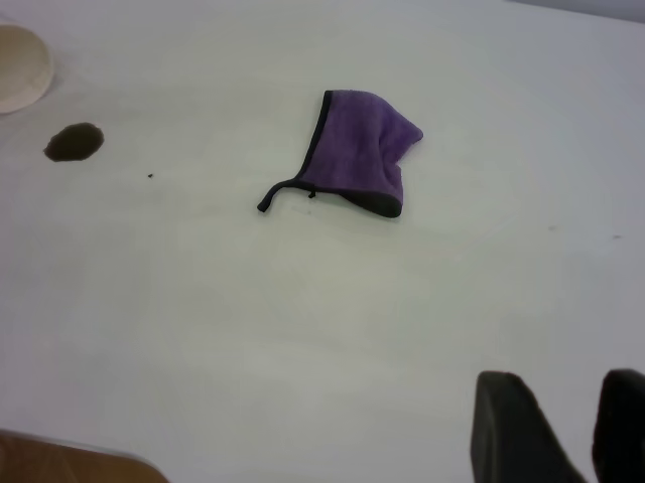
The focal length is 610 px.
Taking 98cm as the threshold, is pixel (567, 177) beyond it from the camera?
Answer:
No.
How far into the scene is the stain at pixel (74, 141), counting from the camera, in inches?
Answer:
Roughly 23in.
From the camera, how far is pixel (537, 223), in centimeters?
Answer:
Roughly 56cm.
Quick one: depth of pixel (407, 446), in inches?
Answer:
Roughly 18in.
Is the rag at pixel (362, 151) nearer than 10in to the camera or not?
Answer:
No.
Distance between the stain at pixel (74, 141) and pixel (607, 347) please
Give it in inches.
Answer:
Roughly 20in.
